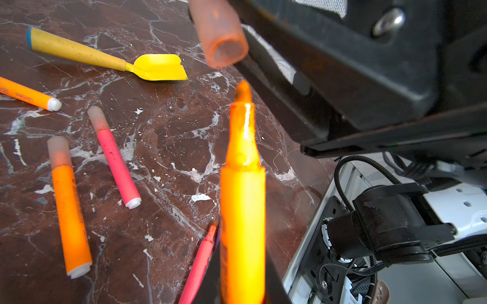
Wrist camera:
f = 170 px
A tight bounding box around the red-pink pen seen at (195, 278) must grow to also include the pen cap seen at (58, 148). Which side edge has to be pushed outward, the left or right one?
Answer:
left
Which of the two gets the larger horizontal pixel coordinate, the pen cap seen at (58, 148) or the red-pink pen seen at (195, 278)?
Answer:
the red-pink pen
